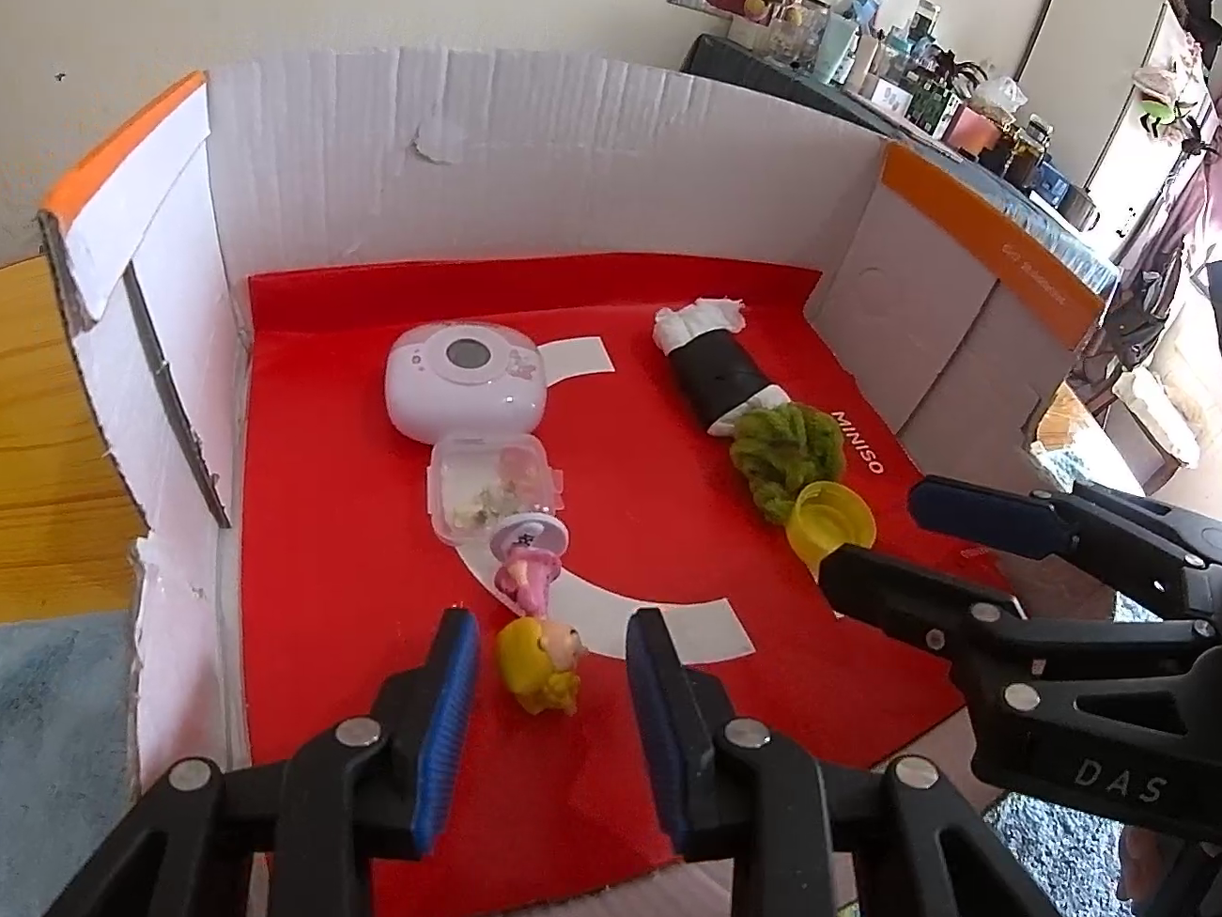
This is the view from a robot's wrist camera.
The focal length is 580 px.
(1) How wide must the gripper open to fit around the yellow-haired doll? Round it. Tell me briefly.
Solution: My estimate is 2cm.
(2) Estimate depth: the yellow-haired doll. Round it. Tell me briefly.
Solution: I'd say 12cm.
